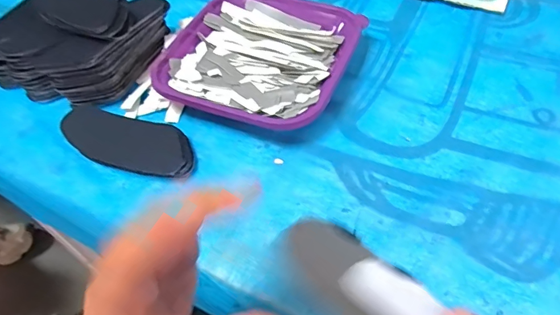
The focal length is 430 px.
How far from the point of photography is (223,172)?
15.65 inches

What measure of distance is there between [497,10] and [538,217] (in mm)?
293

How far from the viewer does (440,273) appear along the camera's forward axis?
0.327 m

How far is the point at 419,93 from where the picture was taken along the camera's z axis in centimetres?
44.8

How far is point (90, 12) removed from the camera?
56.0cm

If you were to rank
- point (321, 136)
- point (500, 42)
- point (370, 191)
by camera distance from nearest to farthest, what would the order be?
point (370, 191)
point (321, 136)
point (500, 42)

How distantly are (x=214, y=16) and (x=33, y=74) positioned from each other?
204 mm

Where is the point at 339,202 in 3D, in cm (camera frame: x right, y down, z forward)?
(5.2, 3.9, 37.5)

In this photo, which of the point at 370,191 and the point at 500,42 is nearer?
the point at 370,191

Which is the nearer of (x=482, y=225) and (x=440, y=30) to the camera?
(x=482, y=225)

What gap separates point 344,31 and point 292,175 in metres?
0.177

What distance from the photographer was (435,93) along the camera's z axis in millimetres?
446

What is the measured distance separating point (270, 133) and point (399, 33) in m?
0.216

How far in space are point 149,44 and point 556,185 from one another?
43.6 centimetres

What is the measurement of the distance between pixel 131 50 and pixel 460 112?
0.355m

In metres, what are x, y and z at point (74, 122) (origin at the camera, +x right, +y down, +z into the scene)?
(-0.206, -0.036, 0.441)

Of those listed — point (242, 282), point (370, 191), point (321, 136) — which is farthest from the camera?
point (321, 136)

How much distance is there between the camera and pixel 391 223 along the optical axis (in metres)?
0.358

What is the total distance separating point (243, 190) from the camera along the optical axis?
386 mm

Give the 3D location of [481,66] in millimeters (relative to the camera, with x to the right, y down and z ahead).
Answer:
(221, -100, 464)

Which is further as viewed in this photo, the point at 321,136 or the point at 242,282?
the point at 321,136

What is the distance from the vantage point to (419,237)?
1.142 ft

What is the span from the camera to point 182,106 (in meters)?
0.463
